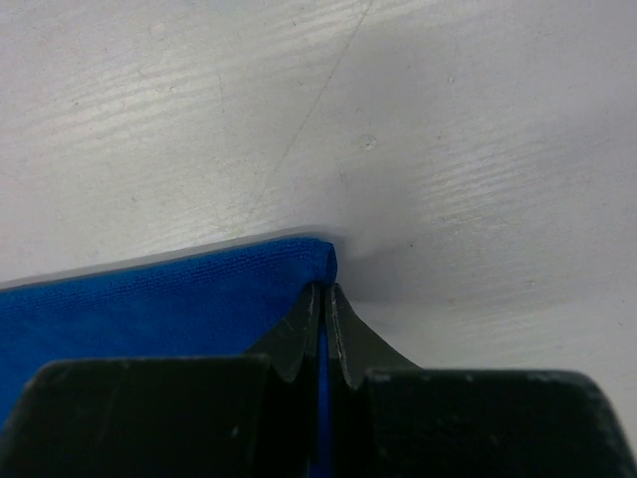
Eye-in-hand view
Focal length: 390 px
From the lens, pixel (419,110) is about 120 millimetres away.
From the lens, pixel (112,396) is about 32 millimetres away.
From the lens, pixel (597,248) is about 131 millimetres away.
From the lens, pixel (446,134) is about 122 millimetres away.
